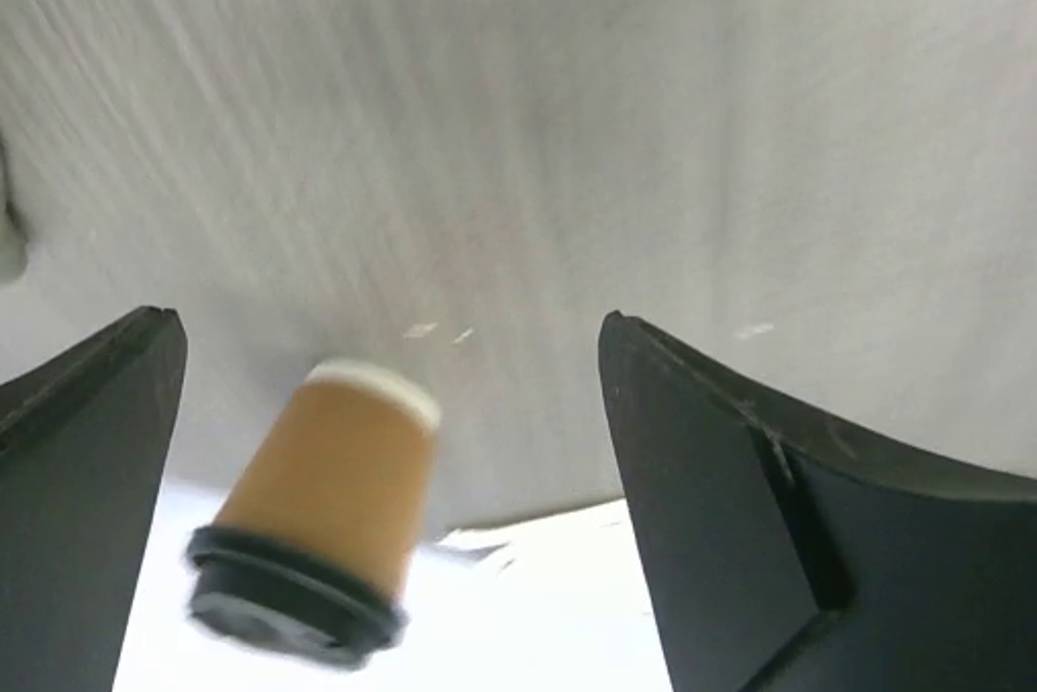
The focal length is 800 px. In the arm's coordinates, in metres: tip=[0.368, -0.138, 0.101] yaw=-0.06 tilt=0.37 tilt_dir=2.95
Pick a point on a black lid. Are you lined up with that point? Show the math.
Black lid: pixel (268, 595)
Where the gripper would land: (511, 73)
Gap right in the picture: about -0.043 m
Gap up in the picture: about -0.165 m
Picture right, in the arm's axes = (cos(yaw), sin(yaw)) = (cos(-0.06), sin(-0.06)) = (0.998, -0.060)
Picture up, in the arm's axes = (-sin(yaw), cos(yaw)) = (0.060, 0.998)
Move = gap right * picture right + gap up * picture up = -0.043 * (0.998, -0.060) + (-0.165) * (0.060, 0.998) = (-0.053, -0.162) m
Target = tip + move = (0.368, -0.138) + (-0.053, -0.162) = (0.315, -0.300) m
Distance to move = sqrt((-0.053)^2 + (-0.162)^2) = 0.170 m
Lined up (within 0.02 m)? 0.170 >= 0.02, so no
